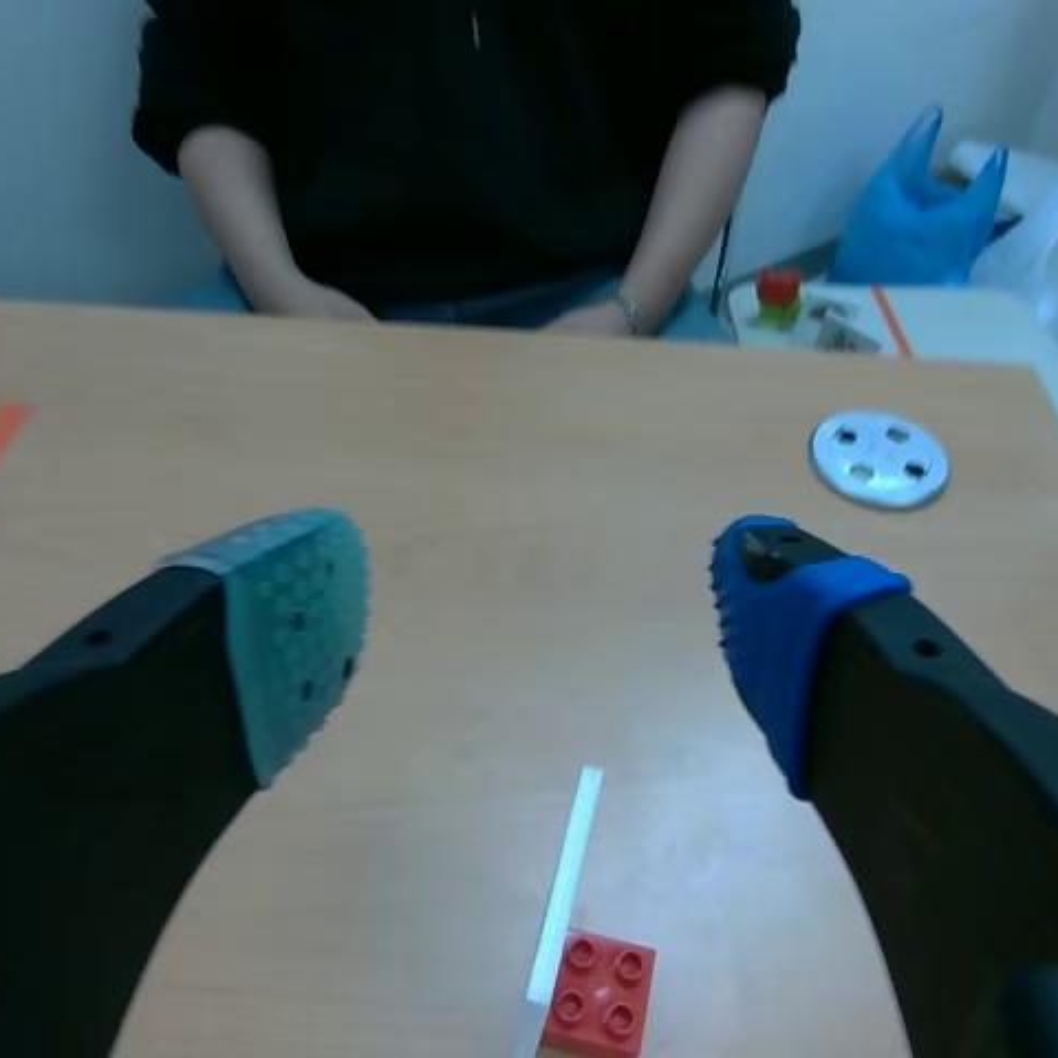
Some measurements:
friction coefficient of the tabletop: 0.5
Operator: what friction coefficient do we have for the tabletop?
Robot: The tabletop's friction coefficient is 0.5.
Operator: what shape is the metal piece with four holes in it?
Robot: It's a flat, round disc.
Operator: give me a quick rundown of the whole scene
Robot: A gripper with one teal and one blue fingertip is open over a light wood table holding a few small items. Someone in a black top sits at the far side, head out of frame. Behind on the right there's a white surface with some small items and a blue plastic bag.
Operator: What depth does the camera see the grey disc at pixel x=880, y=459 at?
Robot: Around 46.6cm.
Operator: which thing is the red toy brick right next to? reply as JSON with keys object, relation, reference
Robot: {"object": "red toy brick", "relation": "next to", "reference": "thin white stick"}
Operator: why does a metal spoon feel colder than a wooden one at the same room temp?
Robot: Metal conducts heat away from your hand faster than wood does.
